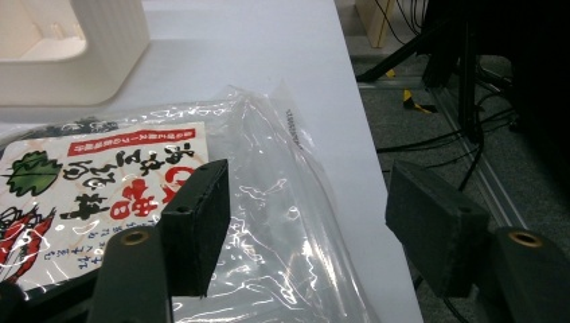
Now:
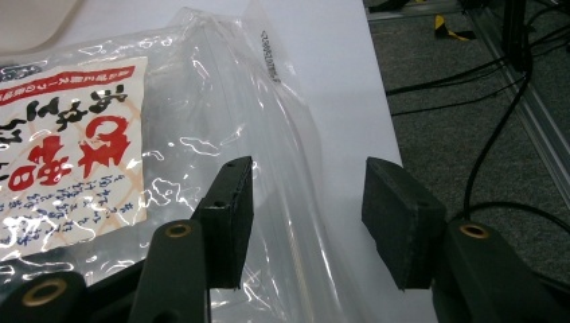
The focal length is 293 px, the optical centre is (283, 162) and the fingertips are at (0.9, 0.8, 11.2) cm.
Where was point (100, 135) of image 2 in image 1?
[177, 181]
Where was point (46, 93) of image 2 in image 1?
[130, 145]
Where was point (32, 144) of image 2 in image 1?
[124, 184]
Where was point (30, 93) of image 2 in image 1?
[117, 145]
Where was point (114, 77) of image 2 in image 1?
[181, 136]
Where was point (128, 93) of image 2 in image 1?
[194, 150]
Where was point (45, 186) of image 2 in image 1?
[138, 217]
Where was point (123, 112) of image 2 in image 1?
[194, 165]
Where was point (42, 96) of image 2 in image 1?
[127, 147]
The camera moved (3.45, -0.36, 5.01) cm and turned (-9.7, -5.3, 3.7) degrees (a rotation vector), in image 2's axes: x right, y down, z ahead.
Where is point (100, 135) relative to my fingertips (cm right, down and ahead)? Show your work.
Same point in image 1: (177, 181)
Lens distortion: small
With the camera's turn undone = (177, 181) rotated by (9.7, 5.3, -3.7) degrees = (206, 137)
Disparity in x = 206 - 100 = 106 px
Pixels from centre = 206 - 283 = -77 px
Depth = (focal length * move right - pixels from centre * move ahead) / disparity = (293 * 3.45 - (-77) * 5.01) / 106 = (1010.85 - (-385.77)) / 106 = 1396.62 / 106 = 13.2 cm
Right of the camera ≈ -8.4 cm
Down from the camera ≈ -1.2 cm
From the fingertips = (right, down, depth) - fingertips = (-8.4, -1.2, 13.2) - (0.9, 0.8, 11.2) = (-9.3, -2.0, 2.0) cm
Between the fingers? no
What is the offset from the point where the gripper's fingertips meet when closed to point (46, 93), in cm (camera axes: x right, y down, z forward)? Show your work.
Same point in image 1: (130, 145)
Lens distortion: small
With the camera's turn undone = (130, 145) rotated by (9.7, 5.3, -3.7) degrees = (158, 105)
Disparity in x = 158 - 46 = 112 px
Pixels from centre = 158 - 283 = -125 px
Depth = (focal length * move right - pixels from centre * move ahead) / disparity = (293 * 3.45 - (-125) * 5.01) / 112 = (1010.85 - (-626.25)) / 112 = 1637.1 / 112 = 14.6 cm
Right of the camera ≈ -12.0 cm
Down from the camera ≈ -3.5 cm
From the fingertips = (right, down, depth) - fingertips = (-12.0, -3.5, 14.6) - (0.9, 0.8, 11.2) = (-12.9, -4.3, 3.4) cm
Between the fingers? no
